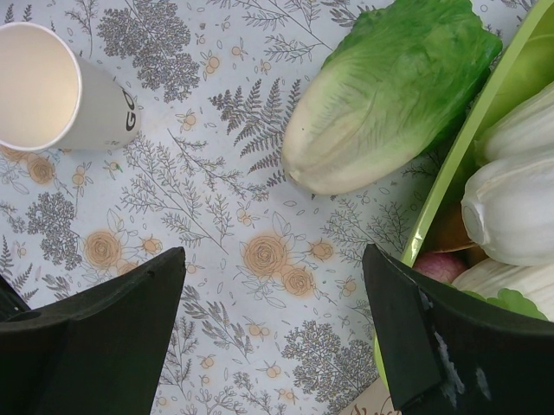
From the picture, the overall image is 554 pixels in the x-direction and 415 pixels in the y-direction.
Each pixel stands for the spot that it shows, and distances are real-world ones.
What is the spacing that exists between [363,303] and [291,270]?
0.255 feet

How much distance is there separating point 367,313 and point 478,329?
28.3cm

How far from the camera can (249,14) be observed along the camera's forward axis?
12.76 inches

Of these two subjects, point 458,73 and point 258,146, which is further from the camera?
point 258,146

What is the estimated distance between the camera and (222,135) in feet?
1.10

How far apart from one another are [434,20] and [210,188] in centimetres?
23.1

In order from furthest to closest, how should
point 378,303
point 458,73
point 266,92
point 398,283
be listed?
point 266,92 > point 458,73 > point 378,303 > point 398,283

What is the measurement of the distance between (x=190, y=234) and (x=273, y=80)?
0.564 feet

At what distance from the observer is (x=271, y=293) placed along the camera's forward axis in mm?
341

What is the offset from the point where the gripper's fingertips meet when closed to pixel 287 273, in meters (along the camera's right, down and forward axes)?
(0.012, 0.043, 0.189)

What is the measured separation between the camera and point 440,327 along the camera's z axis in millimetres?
80

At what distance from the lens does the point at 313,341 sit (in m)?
0.34

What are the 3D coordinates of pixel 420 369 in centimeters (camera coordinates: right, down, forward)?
(3.9, 4.3, 9.1)

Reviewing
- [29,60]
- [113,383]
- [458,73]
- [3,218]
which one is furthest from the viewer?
[3,218]

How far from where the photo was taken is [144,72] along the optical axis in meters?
0.34

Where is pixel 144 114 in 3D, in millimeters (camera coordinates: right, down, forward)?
(-134, -97, 340)

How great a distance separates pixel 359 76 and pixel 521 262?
15.8cm

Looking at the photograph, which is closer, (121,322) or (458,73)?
(121,322)

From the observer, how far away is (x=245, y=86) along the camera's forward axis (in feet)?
1.08

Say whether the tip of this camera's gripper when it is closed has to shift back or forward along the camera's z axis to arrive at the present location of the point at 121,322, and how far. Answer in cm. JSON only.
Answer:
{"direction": "back", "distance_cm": 6.0}

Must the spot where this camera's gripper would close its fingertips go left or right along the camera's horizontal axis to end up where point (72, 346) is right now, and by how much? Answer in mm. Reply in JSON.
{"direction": "left", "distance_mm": 40}

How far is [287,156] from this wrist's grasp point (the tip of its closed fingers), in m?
0.13

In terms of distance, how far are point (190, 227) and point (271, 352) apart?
151 mm

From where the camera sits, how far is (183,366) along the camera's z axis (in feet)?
1.16

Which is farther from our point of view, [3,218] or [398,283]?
[3,218]

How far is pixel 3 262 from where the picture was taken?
1.199 feet

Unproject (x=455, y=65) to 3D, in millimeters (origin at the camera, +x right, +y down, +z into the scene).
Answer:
(119, -97, 224)
